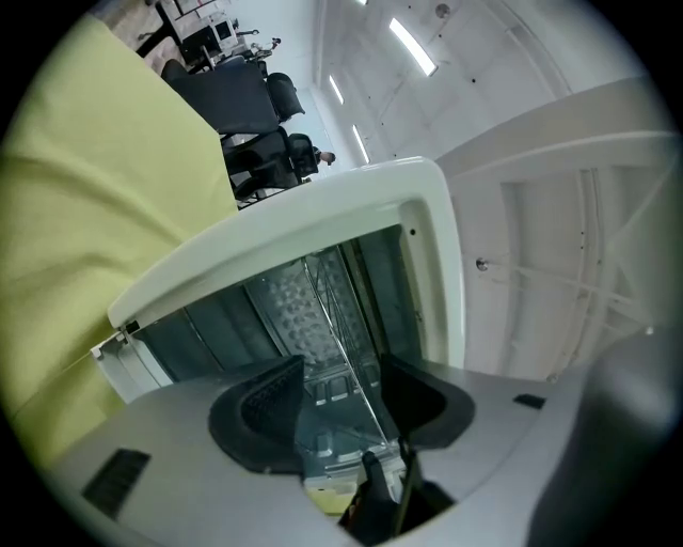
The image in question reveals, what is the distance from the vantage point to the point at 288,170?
103.6 cm

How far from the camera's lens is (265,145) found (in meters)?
0.876

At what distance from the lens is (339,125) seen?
370.6 centimetres

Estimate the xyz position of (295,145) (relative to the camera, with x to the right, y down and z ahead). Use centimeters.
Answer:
(-31.8, -86.3, 88.5)

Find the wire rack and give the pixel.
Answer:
(339,343)

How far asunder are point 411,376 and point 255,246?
0.085 metres

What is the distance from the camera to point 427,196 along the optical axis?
6.4 centimetres

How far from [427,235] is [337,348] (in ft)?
1.180

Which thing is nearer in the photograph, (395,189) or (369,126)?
(395,189)

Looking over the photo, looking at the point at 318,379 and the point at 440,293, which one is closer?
the point at 440,293

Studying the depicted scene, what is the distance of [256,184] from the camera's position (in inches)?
44.04

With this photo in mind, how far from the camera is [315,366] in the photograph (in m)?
0.371

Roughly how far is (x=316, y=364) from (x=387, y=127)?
4693 mm

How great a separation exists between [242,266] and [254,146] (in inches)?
53.00

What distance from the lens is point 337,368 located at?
379mm

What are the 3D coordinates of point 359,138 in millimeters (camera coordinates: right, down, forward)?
(441, -3784, 3673)

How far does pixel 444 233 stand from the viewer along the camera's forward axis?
0.070m

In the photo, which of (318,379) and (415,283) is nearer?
(415,283)
